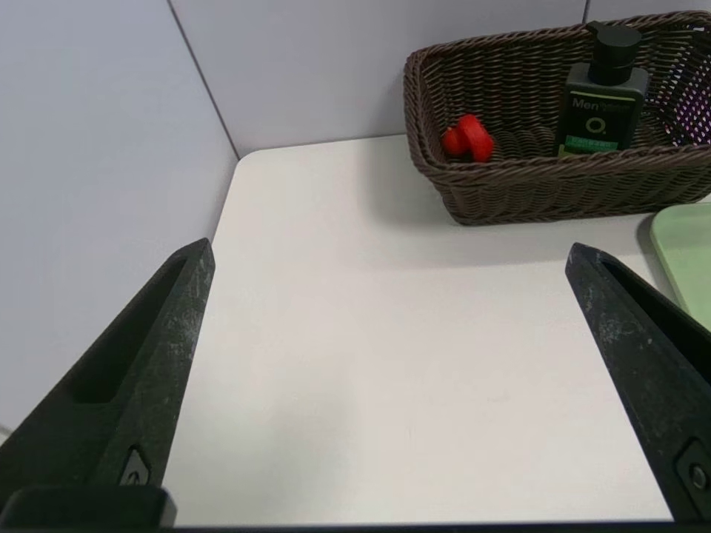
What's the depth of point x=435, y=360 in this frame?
About 38.5 cm from the camera.
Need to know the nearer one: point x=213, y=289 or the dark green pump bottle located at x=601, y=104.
The nearer one is the dark green pump bottle located at x=601, y=104.
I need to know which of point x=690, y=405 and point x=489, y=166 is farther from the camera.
Point x=489, y=166 sits farther back.
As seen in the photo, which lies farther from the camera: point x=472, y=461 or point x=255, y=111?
Farther: point x=255, y=111
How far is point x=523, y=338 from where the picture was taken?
Close to 38.4 cm.
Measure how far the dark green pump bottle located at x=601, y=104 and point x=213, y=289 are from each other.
About 38.9 cm.
